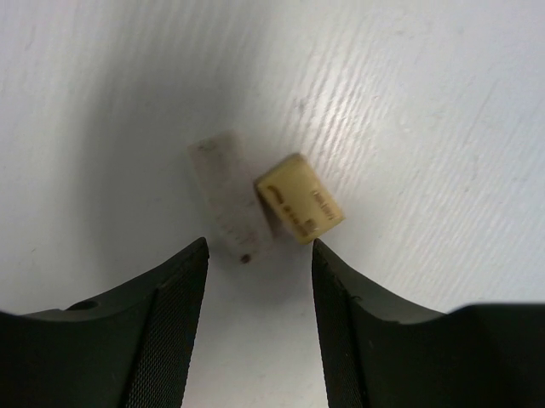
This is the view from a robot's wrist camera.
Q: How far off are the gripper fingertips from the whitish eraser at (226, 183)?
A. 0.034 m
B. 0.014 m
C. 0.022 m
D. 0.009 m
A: A
